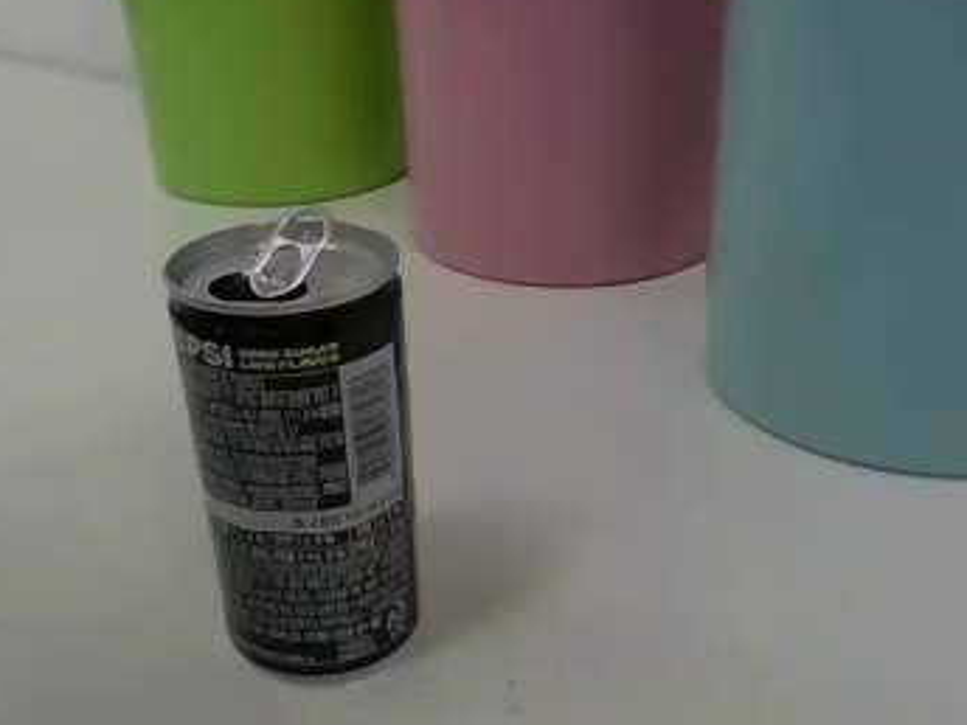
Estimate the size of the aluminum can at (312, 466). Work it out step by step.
Physical size ≈ 11.2 cm
Edges: (272, 222), (347, 674)
Size in the image = √((347 − 272)² + (674 − 222)²) = 458 px
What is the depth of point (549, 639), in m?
0.295
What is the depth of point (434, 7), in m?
0.451
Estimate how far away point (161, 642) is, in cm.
29.7
